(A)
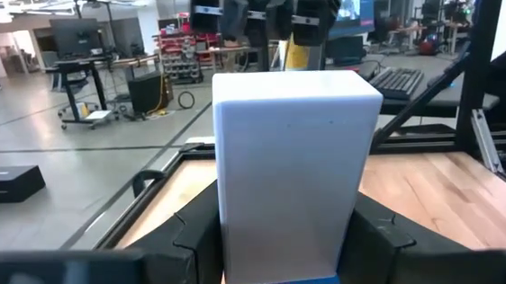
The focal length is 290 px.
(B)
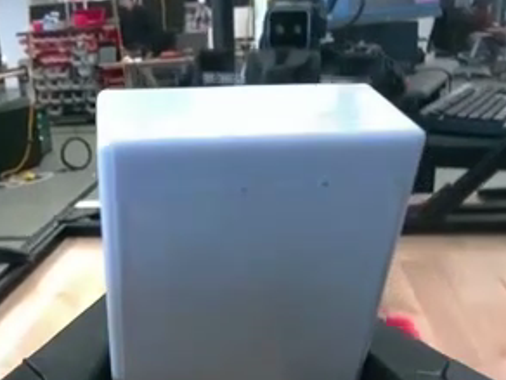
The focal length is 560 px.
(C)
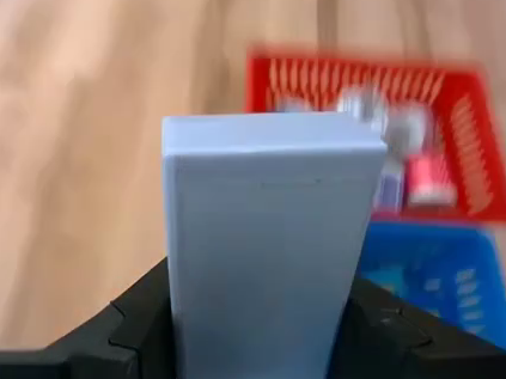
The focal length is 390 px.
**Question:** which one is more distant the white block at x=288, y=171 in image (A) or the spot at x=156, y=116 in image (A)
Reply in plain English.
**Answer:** the spot at x=156, y=116 in image (A)

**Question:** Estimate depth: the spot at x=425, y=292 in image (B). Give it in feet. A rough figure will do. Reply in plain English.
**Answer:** 2 feet or so.

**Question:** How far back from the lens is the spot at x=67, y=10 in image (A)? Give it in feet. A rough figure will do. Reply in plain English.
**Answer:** Roughly 16 feet from the viewpoint.

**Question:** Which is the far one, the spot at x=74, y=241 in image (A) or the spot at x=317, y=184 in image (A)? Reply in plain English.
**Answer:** The spot at x=74, y=241 in image (A) is further away.

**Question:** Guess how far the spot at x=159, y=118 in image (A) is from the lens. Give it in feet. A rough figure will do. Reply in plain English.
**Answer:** Looks like 14 feet.

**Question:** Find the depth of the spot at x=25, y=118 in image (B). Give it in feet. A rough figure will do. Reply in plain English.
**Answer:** It's roughly 15 feet from the lens.

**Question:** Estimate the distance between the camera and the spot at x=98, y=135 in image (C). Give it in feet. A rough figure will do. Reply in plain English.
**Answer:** Estimated at 1 foot.

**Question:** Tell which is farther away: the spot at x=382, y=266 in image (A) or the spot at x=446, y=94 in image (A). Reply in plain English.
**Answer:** The spot at x=446, y=94 in image (A) is farther.

